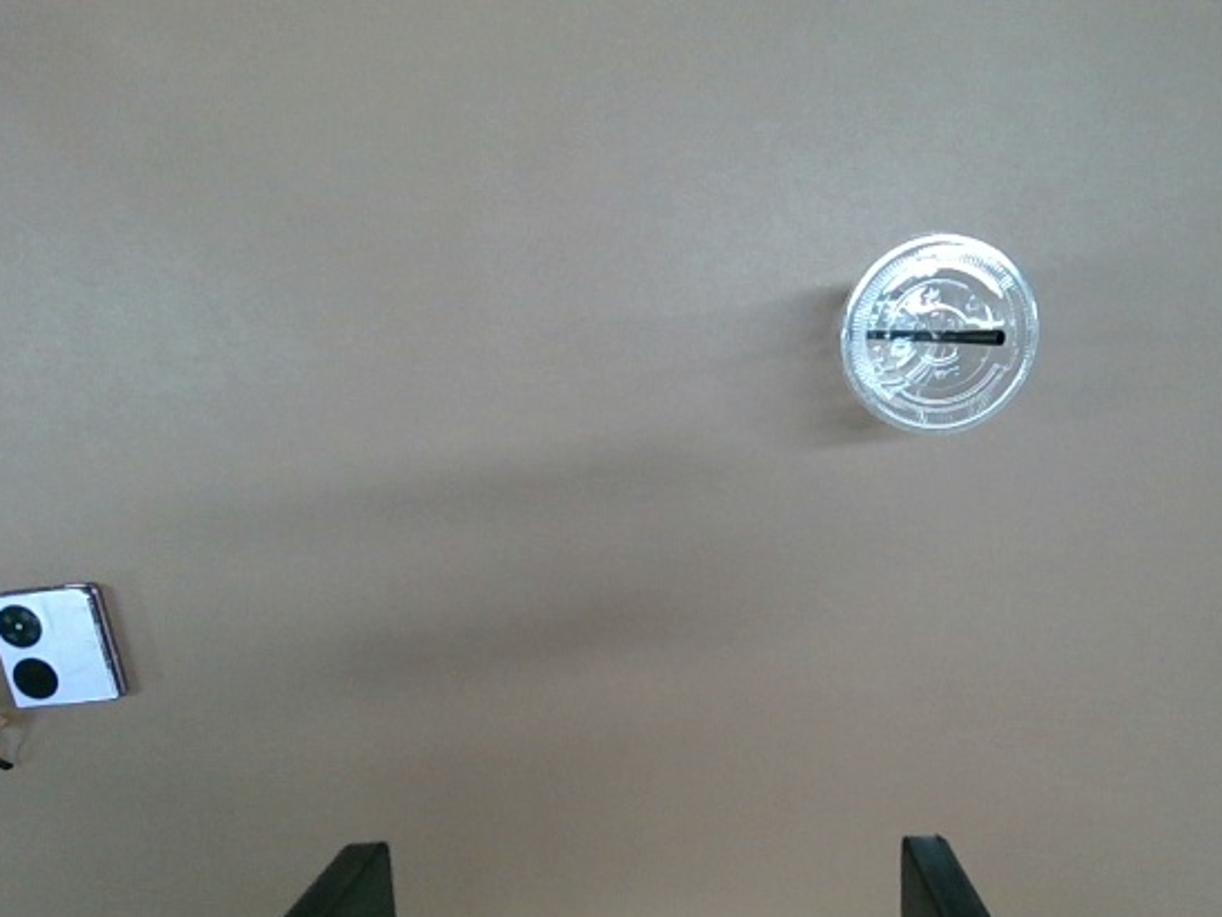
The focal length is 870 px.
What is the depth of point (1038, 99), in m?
0.528
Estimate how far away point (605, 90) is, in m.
0.532
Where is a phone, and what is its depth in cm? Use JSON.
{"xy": [54, 643], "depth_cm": 60.4}
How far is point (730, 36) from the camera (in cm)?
52.3
